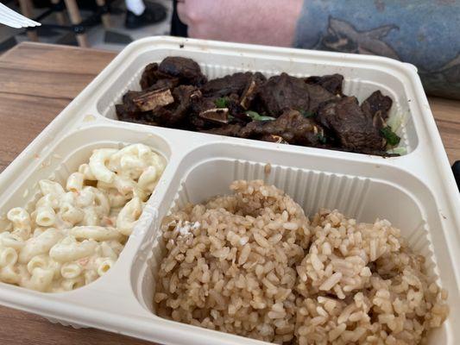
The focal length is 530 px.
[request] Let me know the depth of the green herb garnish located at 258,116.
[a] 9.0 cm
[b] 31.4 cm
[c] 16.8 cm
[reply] b
